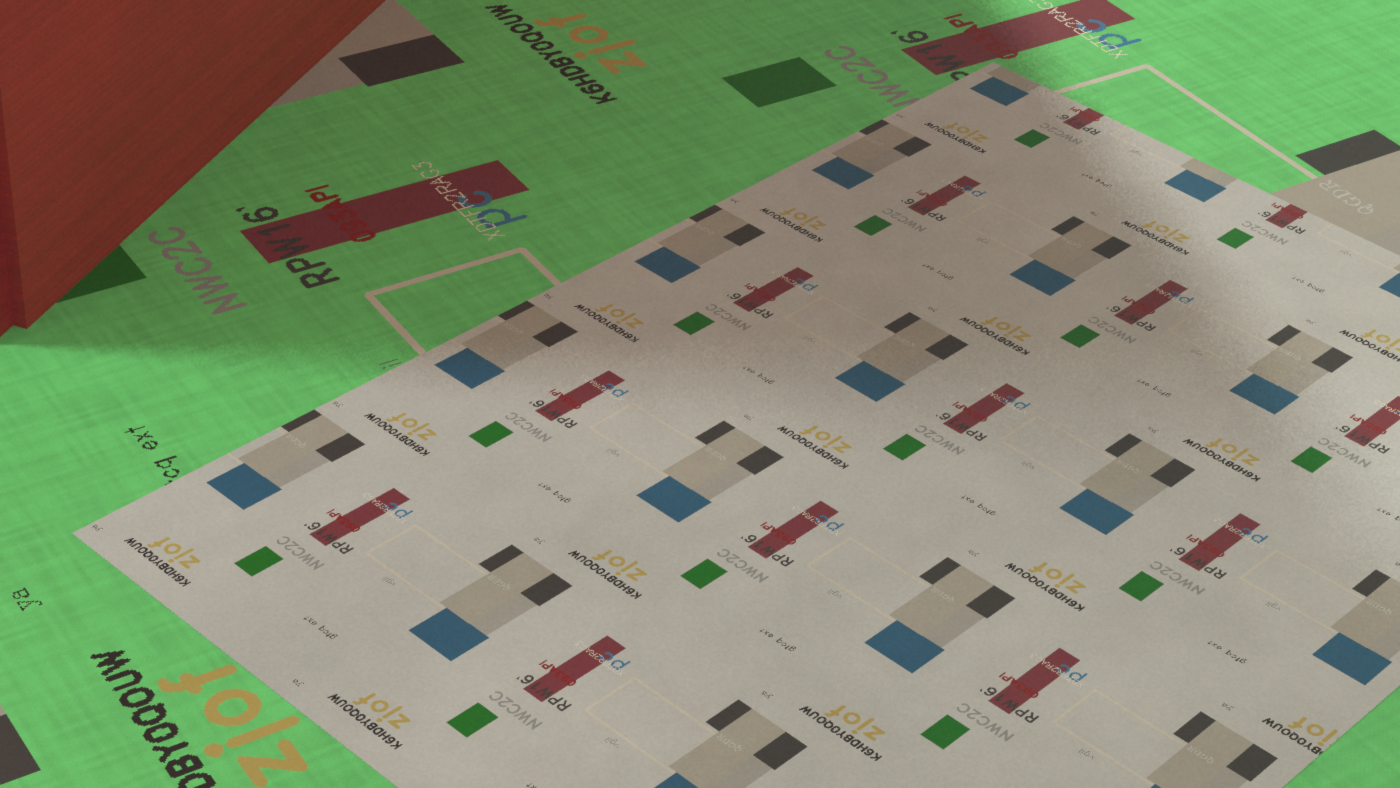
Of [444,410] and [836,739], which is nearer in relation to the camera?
[836,739]

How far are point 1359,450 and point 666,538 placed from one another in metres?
0.16

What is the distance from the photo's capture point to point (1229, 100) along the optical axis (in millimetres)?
708

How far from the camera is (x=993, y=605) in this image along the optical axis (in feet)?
1.75

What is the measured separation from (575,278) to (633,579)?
10.9 cm

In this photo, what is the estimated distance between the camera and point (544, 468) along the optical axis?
1.843ft

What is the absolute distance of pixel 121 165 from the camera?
2.011ft

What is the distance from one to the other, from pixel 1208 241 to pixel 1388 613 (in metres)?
0.14

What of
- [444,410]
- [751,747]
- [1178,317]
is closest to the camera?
[751,747]

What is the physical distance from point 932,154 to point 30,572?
0.26 meters

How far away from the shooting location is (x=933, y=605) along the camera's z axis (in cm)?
53.3

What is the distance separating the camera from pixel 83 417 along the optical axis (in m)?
0.57

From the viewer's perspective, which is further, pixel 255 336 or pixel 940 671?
pixel 255 336

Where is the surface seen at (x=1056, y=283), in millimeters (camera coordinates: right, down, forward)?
(84, -26, 631)

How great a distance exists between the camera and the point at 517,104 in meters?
0.69

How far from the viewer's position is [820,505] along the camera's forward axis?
0.56 m

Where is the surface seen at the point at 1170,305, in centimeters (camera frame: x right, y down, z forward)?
(11.0, -2.1, 62.6)

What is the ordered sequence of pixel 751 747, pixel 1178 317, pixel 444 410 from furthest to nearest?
1. pixel 1178 317
2. pixel 444 410
3. pixel 751 747

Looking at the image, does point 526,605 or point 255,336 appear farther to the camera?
point 255,336

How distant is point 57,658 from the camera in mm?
506

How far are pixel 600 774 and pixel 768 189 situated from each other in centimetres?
21.0

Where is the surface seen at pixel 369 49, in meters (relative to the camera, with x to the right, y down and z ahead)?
(-0.087, -0.091, 0.703)

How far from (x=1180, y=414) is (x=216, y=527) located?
0.21 meters
